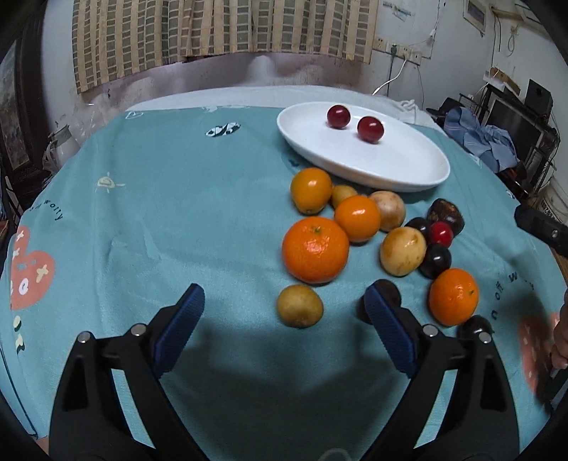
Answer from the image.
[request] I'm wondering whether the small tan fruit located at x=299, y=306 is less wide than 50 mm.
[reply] yes
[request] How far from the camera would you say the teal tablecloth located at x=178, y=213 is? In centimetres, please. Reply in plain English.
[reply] The teal tablecloth located at x=178, y=213 is at a depth of 18.4 cm.
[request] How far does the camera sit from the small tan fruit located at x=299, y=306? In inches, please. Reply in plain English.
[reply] The small tan fruit located at x=299, y=306 has a depth from the camera of 4.6 in.
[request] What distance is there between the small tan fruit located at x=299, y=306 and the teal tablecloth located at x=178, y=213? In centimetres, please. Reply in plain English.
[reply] The distance from the small tan fruit located at x=299, y=306 to the teal tablecloth located at x=178, y=213 is 13.8 cm.
